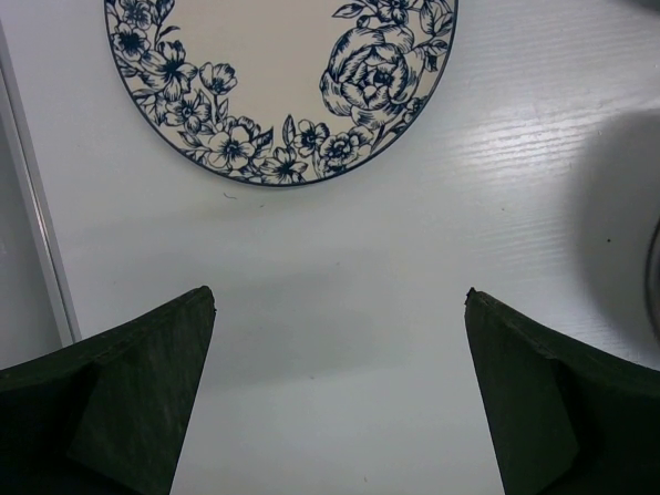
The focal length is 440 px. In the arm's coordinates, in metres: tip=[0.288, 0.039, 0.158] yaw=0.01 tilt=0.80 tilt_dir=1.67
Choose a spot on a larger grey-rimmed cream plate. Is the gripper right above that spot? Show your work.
Larger grey-rimmed cream plate: pixel (279, 82)
Spot straight below the gripper: (369, 257)
Error right in the picture ≈ -0.057 m
Error up in the picture ≈ 0.116 m
Picture right, in the arm's axes = (cos(yaw), sin(yaw)) = (cos(0.01), sin(0.01)) = (1.000, 0.010)
Picture up, in the arm's axes = (-sin(yaw), cos(yaw)) = (-0.010, 1.000)
Move = error right × picture right + error up × picture up = -0.057 × (1.000, 0.010) + 0.116 × (-0.010, 1.000) = (-0.058, 0.115) m
New position = tip + move = (0.288, 0.039) + (-0.058, 0.115) = (0.230, 0.154) m
Length of the move = √((-0.058)² + 0.115²) = 0.129 m
Lined up (within 0.02 m)? 0.129 ≥ 0.02, so no
